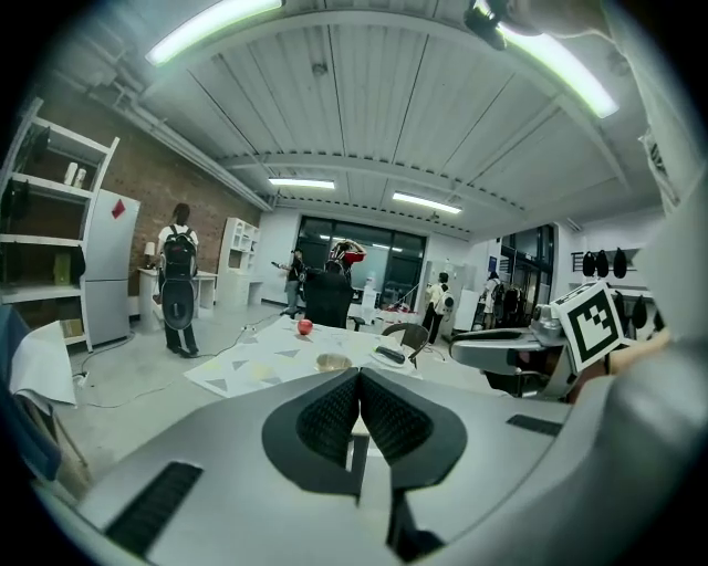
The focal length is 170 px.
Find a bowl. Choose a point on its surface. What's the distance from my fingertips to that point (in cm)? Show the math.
Where the fingertips would meet: at (368, 362), depth ≈ 11.0 cm
Bowl: at (332, 363), depth ≈ 53.6 cm
Ahead = object depth - fingertip depth = 53.6 - 11.0 = 42.6 cm
Right of the fingertips ≈ -9.1 cm
Down from the fingertips ≈ 21.0 cm
Distance = √(ahead² + right² + down²) = √(42.6² + (-9.1)² + 21.0²) = 48.4 cm
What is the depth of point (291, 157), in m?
2.221
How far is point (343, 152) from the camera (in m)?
2.106
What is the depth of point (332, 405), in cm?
7.2
